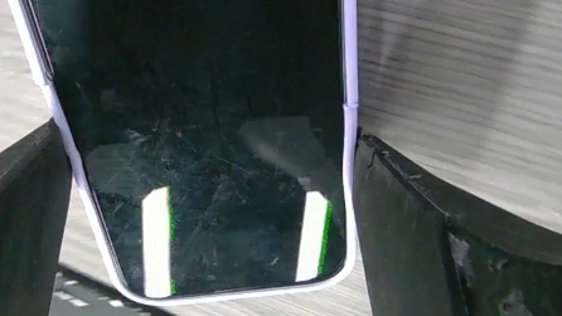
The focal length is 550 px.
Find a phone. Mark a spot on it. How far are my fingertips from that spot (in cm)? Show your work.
Where the fingertips would meet: pixel (213, 140), depth ≈ 14.9 cm
Phone: pixel (192, 27), depth ≈ 12.2 cm
Forward = object depth − fingertip depth = 12.2 − 14.9 = -2.7 cm
Right of the fingertips ≈ -0.4 cm
Down from the fingertips ≈ -2.8 cm
Total distance = √(forward² + right² + down²) = √((-2.7)² + (-0.4)² + (-2.8)²) = 3.9 cm
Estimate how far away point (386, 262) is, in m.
0.113
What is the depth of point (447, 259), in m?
0.083
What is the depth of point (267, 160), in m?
0.141
